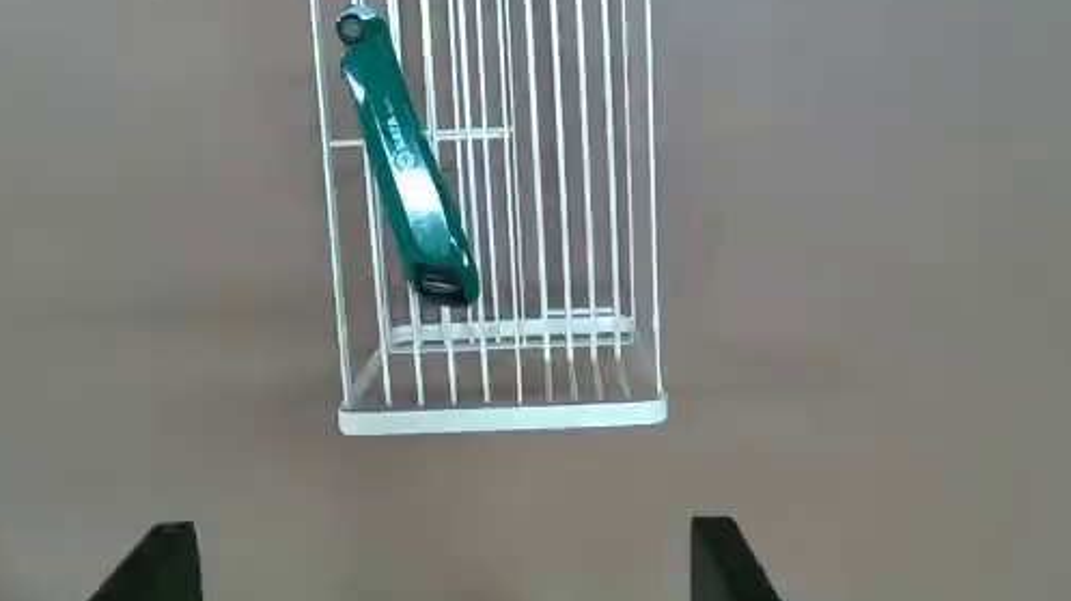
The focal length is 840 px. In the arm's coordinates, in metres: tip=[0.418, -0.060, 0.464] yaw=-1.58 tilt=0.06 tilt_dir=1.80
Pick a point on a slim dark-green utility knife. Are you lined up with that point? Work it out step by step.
Slim dark-green utility knife: at (421, 212)
Going straight down, the gripper lands at: (523, 226)
Error right in the picture ≈ -0.047 m
Error up in the picture ≈ 0.029 m
Picture right, in the arm's axes = (cos(yaw), sin(yaw)) = (cos(-1.58), sin(-1.58)) = (-0.009, -1.000)
Picture up, in the arm's axes = (-sin(yaw), cos(yaw)) = (1.000, -0.009)
Move = error right * picture right + error up * picture up = -0.047 * (-0.009, -1.000) + 0.029 * (1.000, -0.009) = (0.029, 0.047) m
New position = tip + move = (0.418, -0.060) + (0.029, 0.047) = (0.447, -0.013) m
Length of the move = sqrt(0.029^2 + 0.047^2) = 0.055 m
Lined up (within 0.02 m)? 0.055 >= 0.02, so no
